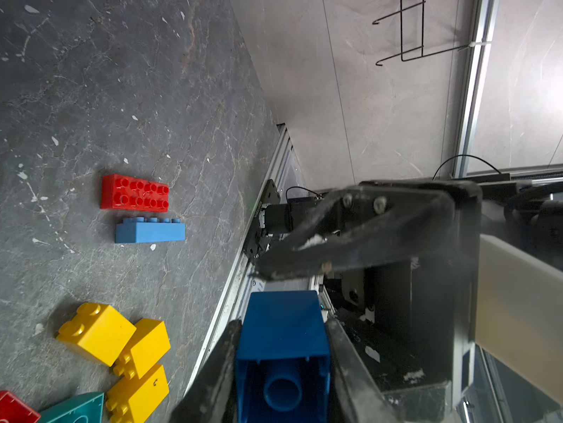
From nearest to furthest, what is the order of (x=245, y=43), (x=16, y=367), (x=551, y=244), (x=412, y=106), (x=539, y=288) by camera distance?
1. (x=539, y=288)
2. (x=551, y=244)
3. (x=16, y=367)
4. (x=245, y=43)
5. (x=412, y=106)

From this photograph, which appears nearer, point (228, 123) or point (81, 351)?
point (81, 351)

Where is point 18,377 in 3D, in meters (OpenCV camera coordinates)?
(-0.195, 0.115, 0.181)

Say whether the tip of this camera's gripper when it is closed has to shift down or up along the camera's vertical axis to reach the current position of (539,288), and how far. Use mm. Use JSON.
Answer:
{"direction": "up", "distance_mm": 20}

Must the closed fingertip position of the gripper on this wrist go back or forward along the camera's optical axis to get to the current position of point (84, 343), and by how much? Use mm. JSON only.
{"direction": "forward", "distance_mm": 98}

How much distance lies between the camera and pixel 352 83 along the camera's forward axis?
0.601m

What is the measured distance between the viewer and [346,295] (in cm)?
14.7

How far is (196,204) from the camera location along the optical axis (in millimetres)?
357

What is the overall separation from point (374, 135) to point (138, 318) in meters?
0.686

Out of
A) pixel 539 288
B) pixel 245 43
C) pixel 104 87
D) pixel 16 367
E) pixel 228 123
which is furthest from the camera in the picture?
pixel 245 43

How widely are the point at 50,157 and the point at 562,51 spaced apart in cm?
84.6

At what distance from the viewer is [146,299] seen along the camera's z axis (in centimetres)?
27.5

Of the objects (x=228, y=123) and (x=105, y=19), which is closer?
(x=105, y=19)

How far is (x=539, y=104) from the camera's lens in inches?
20.84

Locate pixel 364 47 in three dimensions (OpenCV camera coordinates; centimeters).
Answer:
(19.6, -36.2, 54.1)

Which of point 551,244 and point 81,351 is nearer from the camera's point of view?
point 551,244

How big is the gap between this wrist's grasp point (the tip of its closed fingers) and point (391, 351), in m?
0.058

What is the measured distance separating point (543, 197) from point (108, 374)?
39.0 centimetres

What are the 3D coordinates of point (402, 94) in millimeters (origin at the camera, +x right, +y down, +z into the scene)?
(311, -282, 597)

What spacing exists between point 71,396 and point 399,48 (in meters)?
0.745

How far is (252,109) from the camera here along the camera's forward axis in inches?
21.25

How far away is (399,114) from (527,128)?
30.0cm

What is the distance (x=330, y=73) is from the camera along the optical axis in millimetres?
597

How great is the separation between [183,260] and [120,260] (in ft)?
0.282

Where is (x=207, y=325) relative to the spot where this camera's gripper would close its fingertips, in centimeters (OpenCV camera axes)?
(-11.2, 11.3, 26.6)

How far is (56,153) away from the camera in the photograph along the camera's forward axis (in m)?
0.205

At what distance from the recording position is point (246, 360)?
7.3 cm
